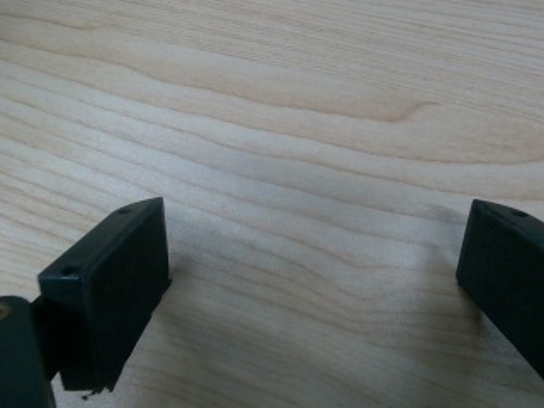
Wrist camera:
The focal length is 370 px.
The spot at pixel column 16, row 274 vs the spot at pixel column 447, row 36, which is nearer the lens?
The spot at pixel column 16, row 274.
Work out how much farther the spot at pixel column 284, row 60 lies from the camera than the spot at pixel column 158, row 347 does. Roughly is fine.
About 2 inches.
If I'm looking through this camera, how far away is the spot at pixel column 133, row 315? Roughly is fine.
About 3 inches.
